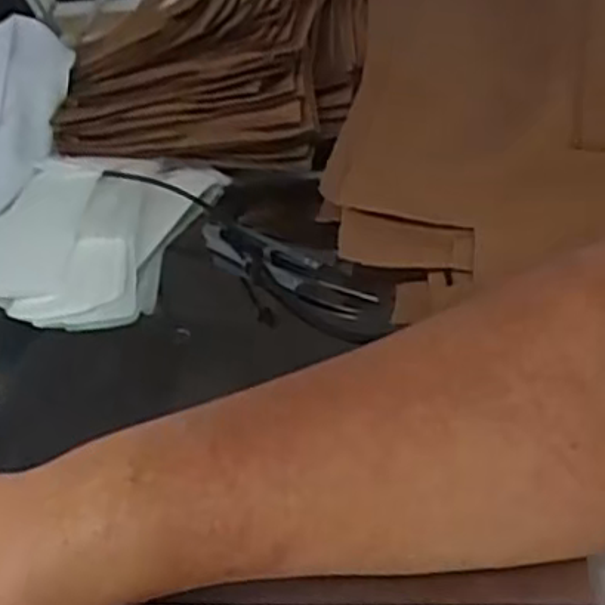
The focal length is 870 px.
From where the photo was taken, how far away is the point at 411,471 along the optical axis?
0.266 metres

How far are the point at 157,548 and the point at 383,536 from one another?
6.9 cm

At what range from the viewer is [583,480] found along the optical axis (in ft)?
0.867

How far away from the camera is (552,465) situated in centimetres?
26.3

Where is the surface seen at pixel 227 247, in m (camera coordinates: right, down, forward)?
(-0.037, -0.027, 0.444)

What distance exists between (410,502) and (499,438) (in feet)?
0.112

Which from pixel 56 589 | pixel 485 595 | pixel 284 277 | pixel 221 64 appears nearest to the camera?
pixel 56 589

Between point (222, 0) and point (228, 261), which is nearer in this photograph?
point (228, 261)

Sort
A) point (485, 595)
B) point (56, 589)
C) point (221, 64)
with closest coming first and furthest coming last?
1. point (56, 589)
2. point (485, 595)
3. point (221, 64)

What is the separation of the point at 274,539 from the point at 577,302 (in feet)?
0.403

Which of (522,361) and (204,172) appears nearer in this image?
(522,361)

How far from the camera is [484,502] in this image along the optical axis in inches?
10.45

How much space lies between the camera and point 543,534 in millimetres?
268

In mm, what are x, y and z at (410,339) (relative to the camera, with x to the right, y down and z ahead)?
(37, 13, 293)

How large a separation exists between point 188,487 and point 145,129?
0.282m

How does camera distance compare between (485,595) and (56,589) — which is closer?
(56,589)

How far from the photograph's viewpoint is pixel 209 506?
259mm

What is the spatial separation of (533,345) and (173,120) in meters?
0.284

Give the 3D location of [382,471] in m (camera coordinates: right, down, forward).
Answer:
(0.025, 0.052, 0.266)

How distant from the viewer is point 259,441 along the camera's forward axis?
27.2 centimetres

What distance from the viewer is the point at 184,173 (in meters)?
0.503

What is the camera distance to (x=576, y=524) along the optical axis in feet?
0.876
